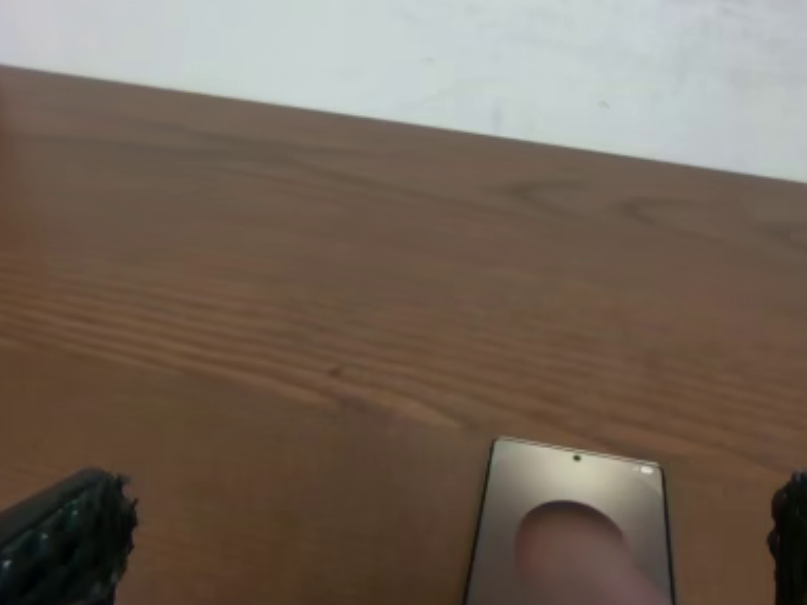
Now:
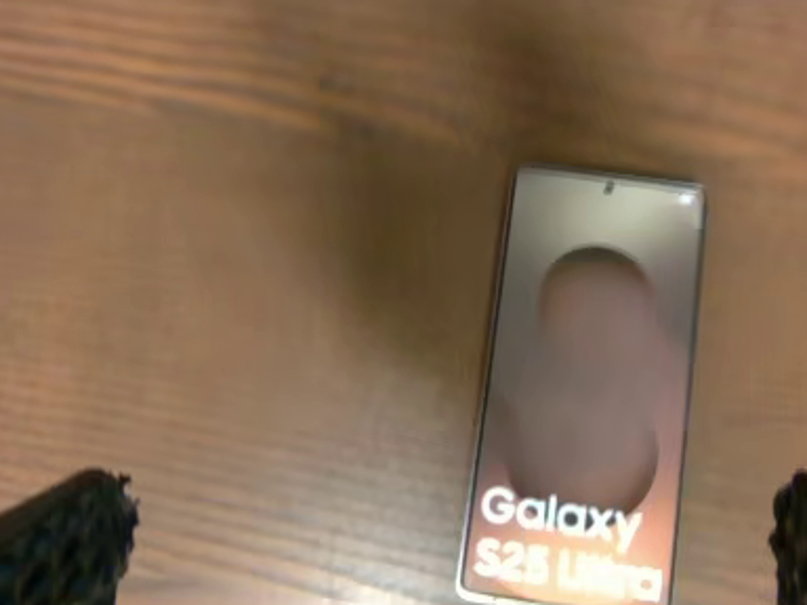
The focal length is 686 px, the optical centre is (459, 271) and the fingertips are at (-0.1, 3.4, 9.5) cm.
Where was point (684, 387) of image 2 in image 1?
out of view
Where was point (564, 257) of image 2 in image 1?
[538, 507]
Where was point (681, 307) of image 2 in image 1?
[654, 555]
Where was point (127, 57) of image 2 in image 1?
[173, 341]
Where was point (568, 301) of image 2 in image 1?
[543, 545]
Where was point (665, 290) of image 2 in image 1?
[636, 539]
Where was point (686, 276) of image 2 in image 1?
[655, 527]
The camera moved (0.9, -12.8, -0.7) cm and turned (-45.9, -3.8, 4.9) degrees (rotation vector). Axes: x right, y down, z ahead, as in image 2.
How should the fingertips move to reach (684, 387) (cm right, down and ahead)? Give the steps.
In image 1: out of view, so can't triangulate
Depth ~ 25.4 cm
Right of the camera = (x - centre x) * depth / focal length = (684 - 459) * 25.4 / 686 = 8.3 cm
Down from the camera = (y - centre y) * depth / focal length = (387 - 271) * 25.4 / 686 = 4.3 cm
Offset = (right, down, depth) - fingertips = (8.3, 4.3, 25.4) - (-0.1, 3.4, 9.5) = (8.4, 0.9, 15.9) cm
Between the fingers? no
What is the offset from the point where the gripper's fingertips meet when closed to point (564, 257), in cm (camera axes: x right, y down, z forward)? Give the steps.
In image 1: (538, 507)
Lens distortion: small
Corrected for the turn = (538, 507) rotated by (45.9, 3.8, -4.9) degrees = (589, -88)
Disparity in y = -88 - 257 = -345 px
Pixels from centre = -88 - 271 = -359 px
Depth = (focal length * move down - pixels from centre * move ahead) / disparity = (686 * (-12.8) - (-359) * (-0.7)) / (-345) = (-8780.8 - 251.3) / (-345) = -9032.1 / (-345) = 26.2 cm
Right of the camera = (x - centre x) * depth / focal length = (564 - 459) * 26.2 / 686 = 4.0 cm
Down from the camera = (y - centre y) * depth / focal length = (257 - 271) * 26.2 / 686 = -0.5 cm
Offset = (right, down, depth) - fingertips = (4.0, -0.5, 26.2) - (-0.1, 3.4, 9.5) = (4.1, -3.9, 16.7) cm
Between the fingers? no
